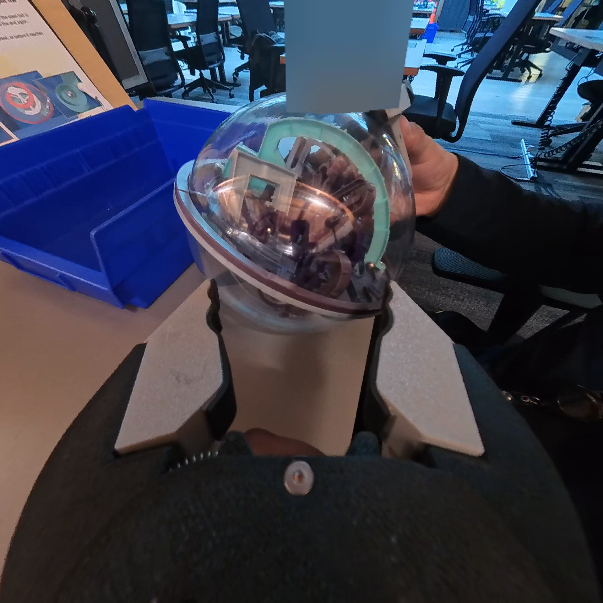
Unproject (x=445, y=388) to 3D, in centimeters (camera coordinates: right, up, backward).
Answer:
(4.1, -2.5, -7.2)

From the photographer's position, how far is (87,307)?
265mm

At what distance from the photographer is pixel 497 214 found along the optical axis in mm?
275

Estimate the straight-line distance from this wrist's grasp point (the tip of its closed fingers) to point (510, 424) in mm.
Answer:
113

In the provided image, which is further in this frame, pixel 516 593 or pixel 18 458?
pixel 18 458

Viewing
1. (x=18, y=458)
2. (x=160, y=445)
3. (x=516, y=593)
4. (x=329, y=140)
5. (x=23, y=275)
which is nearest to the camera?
(x=516, y=593)

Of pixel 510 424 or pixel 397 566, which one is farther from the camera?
pixel 510 424

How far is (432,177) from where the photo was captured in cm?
24.5

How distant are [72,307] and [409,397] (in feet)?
1.09

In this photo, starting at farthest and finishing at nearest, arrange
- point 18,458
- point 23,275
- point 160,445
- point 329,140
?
1. point 23,275
2. point 18,458
3. point 329,140
4. point 160,445

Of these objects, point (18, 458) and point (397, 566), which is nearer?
point (397, 566)

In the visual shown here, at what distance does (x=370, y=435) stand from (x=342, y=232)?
9.1 centimetres

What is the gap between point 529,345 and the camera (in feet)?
0.98

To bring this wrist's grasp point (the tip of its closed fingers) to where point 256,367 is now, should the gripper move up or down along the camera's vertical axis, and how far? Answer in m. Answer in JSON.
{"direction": "down", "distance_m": 0.074}

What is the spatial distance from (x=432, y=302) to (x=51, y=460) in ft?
4.59

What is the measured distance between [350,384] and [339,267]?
0.432 feet

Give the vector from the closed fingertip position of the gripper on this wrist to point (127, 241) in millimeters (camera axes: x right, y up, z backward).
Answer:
(-144, 35, -57)

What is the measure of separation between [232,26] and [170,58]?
315.7cm

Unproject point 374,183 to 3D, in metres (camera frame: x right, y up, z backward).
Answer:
(0.037, 0.060, -0.129)

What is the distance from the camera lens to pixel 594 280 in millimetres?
299

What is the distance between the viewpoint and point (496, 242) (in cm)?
29.1

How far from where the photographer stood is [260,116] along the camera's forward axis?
0.423ft

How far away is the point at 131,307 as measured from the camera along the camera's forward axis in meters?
0.27

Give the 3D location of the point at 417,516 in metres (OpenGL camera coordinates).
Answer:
(0.021, -0.038, -0.045)

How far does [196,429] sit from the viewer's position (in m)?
0.06

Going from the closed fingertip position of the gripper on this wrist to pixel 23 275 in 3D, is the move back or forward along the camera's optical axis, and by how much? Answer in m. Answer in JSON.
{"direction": "forward", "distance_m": 0.140}

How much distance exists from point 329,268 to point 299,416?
0.13 m
